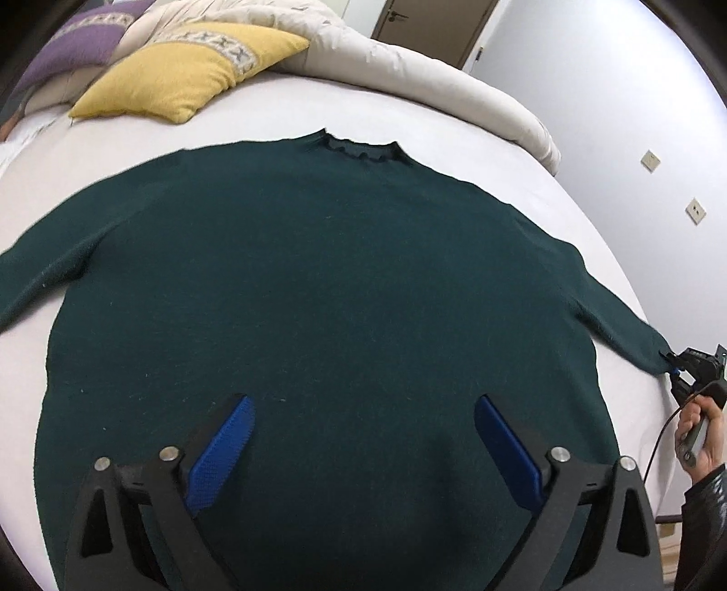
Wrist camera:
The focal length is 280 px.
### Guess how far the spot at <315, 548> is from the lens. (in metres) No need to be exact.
0.10 m.

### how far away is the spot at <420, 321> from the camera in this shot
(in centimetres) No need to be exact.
18 cm.

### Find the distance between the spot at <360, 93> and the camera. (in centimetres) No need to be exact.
48 cm.

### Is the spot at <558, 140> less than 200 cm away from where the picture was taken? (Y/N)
Y.

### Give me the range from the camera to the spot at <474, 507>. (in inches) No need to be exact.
5 in.

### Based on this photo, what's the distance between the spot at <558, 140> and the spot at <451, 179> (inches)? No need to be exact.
58 in.

